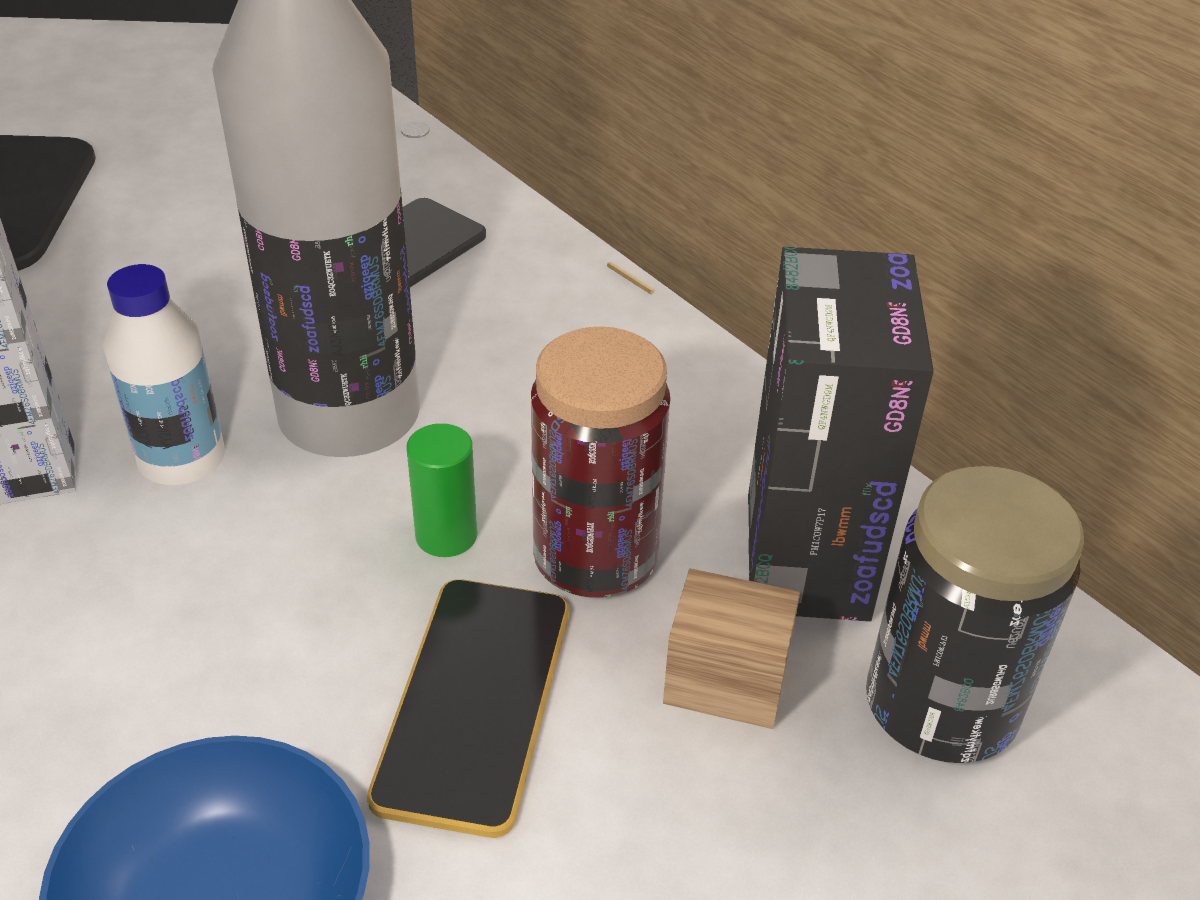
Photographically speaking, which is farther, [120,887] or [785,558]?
[785,558]

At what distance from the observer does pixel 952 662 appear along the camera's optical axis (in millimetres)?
612

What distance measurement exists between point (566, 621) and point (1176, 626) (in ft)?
2.004

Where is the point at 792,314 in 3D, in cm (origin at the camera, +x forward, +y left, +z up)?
(63.7, -9.0, 6.3)

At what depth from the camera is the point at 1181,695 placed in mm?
699

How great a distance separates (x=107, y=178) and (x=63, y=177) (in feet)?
0.105

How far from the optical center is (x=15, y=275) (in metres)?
0.717

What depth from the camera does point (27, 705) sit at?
678mm

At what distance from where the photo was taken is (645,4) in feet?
4.232

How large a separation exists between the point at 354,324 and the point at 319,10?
17.3 cm

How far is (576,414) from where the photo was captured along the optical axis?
647 mm

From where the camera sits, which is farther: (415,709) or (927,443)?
(927,443)

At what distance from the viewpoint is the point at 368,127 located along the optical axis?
0.682 meters

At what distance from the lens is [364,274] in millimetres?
733

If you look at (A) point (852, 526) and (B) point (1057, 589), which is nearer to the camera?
(B) point (1057, 589)

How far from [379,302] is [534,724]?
0.249 metres

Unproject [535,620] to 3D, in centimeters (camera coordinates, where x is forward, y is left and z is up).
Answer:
(71.5, 3.4, -9.0)
